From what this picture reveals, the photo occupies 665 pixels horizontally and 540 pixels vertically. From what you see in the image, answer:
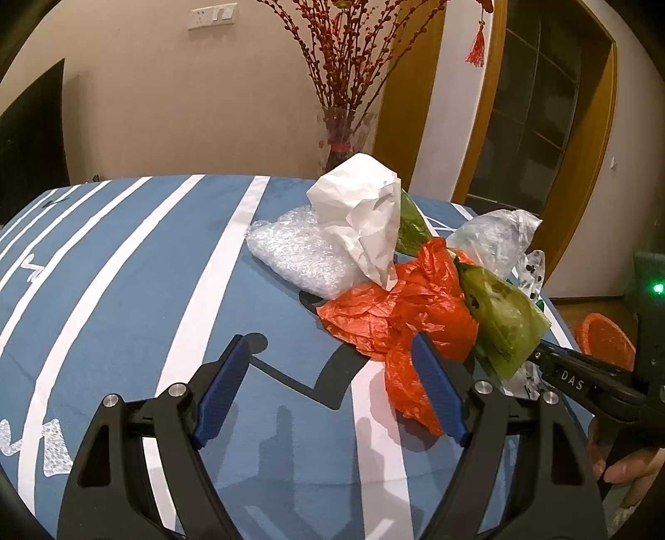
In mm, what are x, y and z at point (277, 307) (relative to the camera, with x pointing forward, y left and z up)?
(205, 45, -30)

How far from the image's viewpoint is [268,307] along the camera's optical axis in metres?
0.20

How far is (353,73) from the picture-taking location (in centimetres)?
40.5

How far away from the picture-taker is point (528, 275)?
0.579 feet

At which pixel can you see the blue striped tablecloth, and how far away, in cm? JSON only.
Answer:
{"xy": [125, 270], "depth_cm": 20.3}

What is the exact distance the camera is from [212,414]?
6.5cm

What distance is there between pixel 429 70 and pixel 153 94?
0.95 metres

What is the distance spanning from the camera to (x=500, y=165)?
1.10m

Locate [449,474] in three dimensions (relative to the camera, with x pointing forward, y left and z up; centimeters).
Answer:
(10.9, -7.4, -12.8)

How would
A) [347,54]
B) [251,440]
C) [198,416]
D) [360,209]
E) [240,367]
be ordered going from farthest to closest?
[347,54] → [360,209] → [251,440] → [240,367] → [198,416]

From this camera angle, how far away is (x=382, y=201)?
0.18 m

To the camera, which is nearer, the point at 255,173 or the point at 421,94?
the point at 421,94

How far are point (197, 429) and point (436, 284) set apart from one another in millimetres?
158

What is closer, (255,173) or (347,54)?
(347,54)

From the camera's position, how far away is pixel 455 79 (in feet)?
2.03

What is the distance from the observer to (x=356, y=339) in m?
0.18

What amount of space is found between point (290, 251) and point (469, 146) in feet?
2.93

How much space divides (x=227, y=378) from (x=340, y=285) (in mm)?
128

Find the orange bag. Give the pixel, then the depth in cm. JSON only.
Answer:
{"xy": [399, 308], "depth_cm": 17.2}
